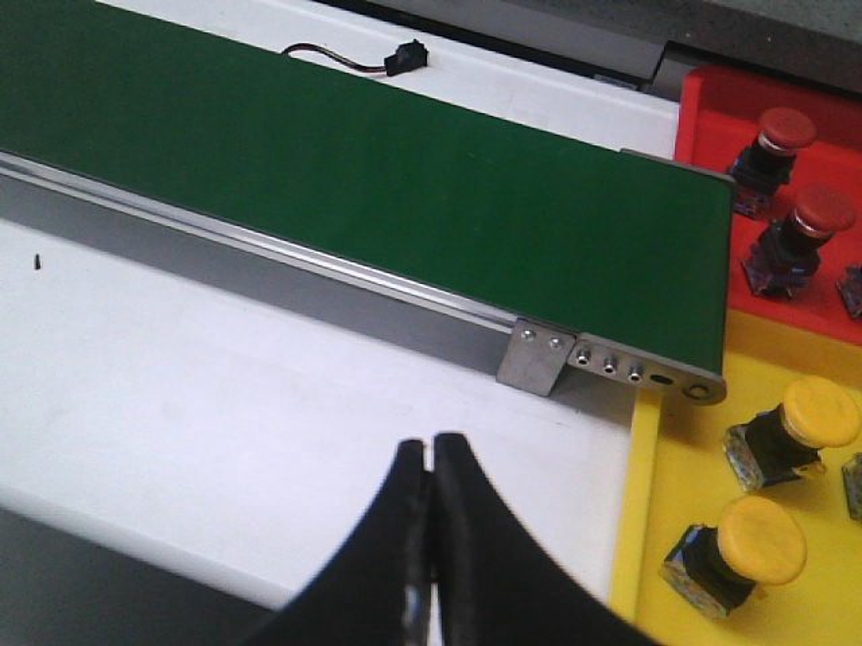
Input: Which one is farther, camera-wise: the red button at pixel (785, 127) or the red tray at pixel (725, 100)?
Output: the red tray
Input: Planning a pinch grasp: is the red button at pixel (785, 127) narrower than the 2 cm finger gap? Answer yes or no.
Output: no
